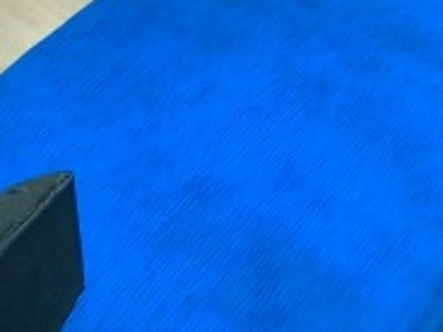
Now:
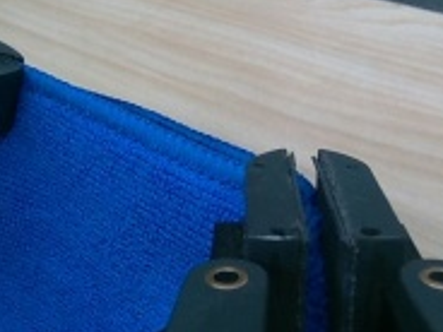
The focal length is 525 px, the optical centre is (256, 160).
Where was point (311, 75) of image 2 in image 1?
out of view
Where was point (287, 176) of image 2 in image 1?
on the gripper
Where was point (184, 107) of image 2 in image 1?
out of view
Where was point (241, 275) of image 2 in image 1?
on the gripper
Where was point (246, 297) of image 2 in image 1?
on the gripper
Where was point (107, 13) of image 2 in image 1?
out of view
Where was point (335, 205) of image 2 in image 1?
on the gripper
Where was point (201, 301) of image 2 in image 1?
on the gripper
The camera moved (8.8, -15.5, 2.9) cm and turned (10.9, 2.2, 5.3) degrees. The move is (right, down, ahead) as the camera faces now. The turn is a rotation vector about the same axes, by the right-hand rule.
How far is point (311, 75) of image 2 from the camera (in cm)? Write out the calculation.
Same point in image 1: out of view, so can't triangulate
Depth by eye ≈ 31.5 cm
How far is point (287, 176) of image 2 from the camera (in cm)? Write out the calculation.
Same point in image 1: it moves with the camera, so can't triangulate
Depth by eye ≈ 8.9 cm
